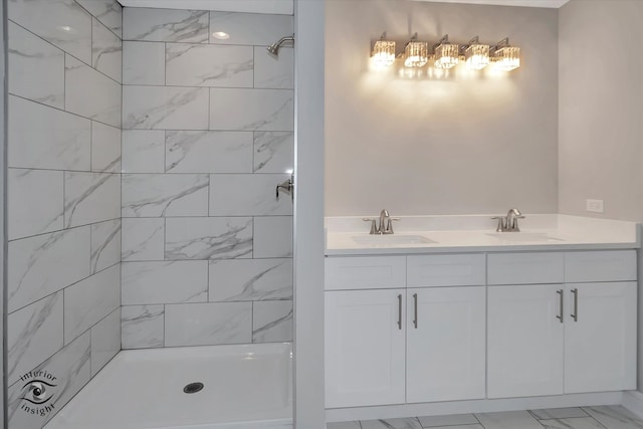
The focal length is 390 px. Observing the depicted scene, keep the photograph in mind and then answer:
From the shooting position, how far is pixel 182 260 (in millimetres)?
2432

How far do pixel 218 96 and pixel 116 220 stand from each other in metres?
0.96

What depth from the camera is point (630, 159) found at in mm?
2107

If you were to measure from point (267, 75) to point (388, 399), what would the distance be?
196cm

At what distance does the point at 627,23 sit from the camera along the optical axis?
2.12 metres

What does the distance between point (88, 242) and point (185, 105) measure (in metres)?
0.96

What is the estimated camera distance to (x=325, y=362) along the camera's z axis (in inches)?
73.3

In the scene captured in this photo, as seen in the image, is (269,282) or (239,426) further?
(269,282)

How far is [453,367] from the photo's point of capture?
1.94m

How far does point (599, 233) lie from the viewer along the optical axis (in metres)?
2.28

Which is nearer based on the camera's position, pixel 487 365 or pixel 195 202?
pixel 487 365

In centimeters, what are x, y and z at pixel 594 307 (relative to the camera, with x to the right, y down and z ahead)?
(141, 48, 202)

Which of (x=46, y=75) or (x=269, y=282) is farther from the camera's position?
(x=269, y=282)

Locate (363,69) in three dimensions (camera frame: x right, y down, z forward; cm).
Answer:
(26, -91, 247)

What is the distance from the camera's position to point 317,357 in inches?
67.4

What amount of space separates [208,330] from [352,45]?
79.0 inches

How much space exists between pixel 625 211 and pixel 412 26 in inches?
64.6

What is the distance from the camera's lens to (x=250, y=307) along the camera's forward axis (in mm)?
2494

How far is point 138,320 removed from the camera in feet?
7.91

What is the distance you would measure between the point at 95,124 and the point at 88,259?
709 millimetres

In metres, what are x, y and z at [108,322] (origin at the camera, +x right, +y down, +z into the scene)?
(-1.22, 0.61, 2.23)
